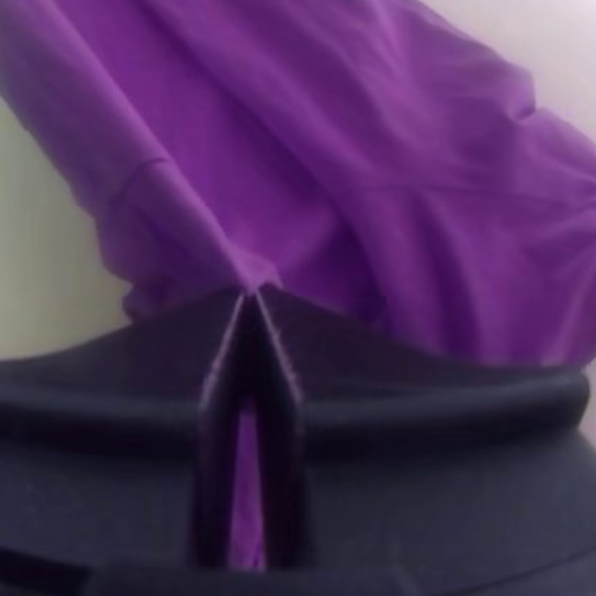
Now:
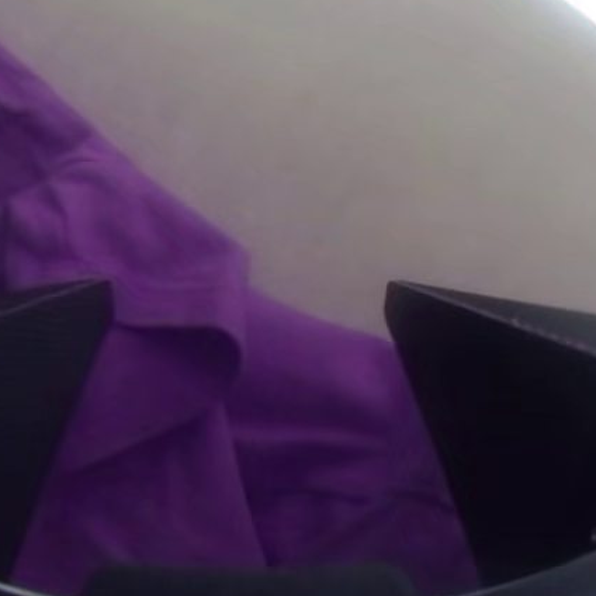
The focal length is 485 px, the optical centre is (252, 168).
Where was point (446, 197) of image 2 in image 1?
out of view
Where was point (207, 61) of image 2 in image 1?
[505, 9]
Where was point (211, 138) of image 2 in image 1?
[513, 45]
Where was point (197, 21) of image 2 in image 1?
out of view
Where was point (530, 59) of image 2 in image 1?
out of view
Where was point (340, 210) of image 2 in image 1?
[573, 94]
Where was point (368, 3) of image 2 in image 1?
[577, 7]
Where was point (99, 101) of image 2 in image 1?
[450, 11]
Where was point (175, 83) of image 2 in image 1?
[491, 15]
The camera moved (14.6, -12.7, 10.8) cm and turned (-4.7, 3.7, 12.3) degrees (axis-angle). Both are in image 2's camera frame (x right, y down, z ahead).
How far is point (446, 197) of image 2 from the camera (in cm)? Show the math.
Match in image 1: out of view, so can't triangulate
Depth ≈ 16.2 cm
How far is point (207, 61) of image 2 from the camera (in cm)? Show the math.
Match in image 1: (505, 9)
Lens distortion: too large to triangulate
Depth ≈ 18.5 cm
